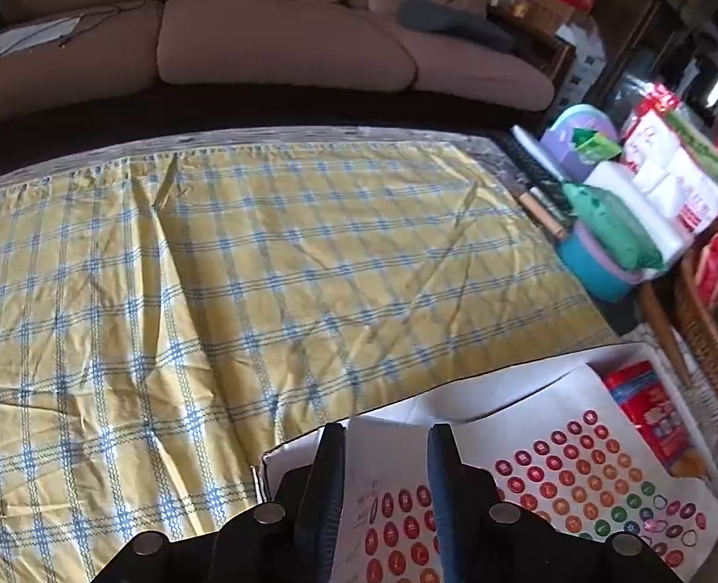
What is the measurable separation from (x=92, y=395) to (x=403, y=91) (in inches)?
39.64

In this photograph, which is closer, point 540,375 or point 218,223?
point 540,375

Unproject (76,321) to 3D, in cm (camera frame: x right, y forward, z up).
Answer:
(-19.4, 22.8, -1.4)

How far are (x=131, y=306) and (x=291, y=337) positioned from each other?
0.382 ft

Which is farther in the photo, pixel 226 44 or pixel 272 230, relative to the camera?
pixel 226 44

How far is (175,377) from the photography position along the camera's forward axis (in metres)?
0.225

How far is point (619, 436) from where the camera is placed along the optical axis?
0.209 meters

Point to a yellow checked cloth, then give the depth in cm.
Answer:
(128, 306), 24.9 cm

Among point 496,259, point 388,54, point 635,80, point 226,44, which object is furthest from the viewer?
point 388,54

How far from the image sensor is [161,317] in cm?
24.8

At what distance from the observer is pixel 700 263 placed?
41.4cm

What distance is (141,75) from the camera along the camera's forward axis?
2.173ft

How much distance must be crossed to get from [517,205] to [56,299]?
49.2 cm

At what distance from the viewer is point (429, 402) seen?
0.210 m

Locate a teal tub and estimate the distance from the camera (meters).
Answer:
[594, 260], 0.398 meters

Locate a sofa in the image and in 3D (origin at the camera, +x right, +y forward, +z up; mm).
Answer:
[259,43], at (-226, 761, 556)

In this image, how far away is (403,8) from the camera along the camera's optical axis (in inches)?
43.48

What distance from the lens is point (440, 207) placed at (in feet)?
1.369

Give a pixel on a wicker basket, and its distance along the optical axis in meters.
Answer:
(713,339), 0.338 meters

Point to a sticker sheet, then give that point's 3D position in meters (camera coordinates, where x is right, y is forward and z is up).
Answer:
[574, 490], at (0.125, 0.191, -0.114)

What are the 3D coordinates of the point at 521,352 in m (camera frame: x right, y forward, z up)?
(0.136, 0.317, -0.049)

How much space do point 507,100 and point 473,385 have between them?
1205 mm

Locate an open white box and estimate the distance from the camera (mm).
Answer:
[267, 472], 146 mm
